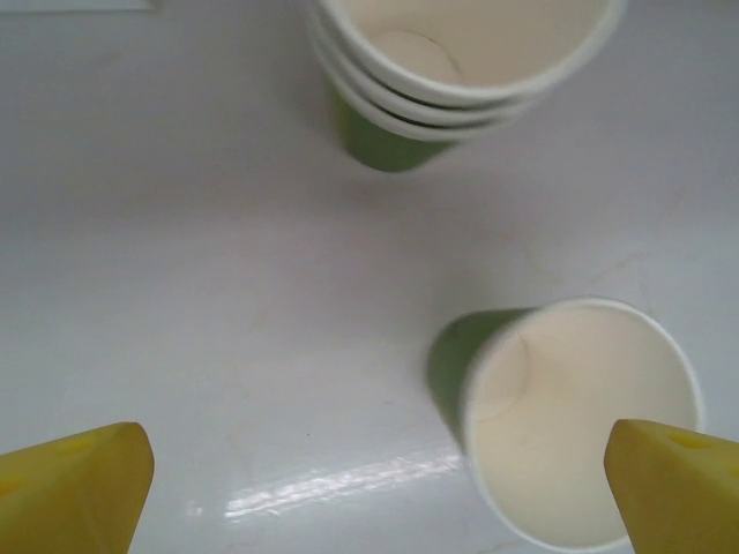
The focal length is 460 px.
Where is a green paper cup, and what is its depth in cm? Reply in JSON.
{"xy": [532, 386], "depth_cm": 26.6}
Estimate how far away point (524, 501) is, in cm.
17.7
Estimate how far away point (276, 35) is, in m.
0.25
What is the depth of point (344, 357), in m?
0.25
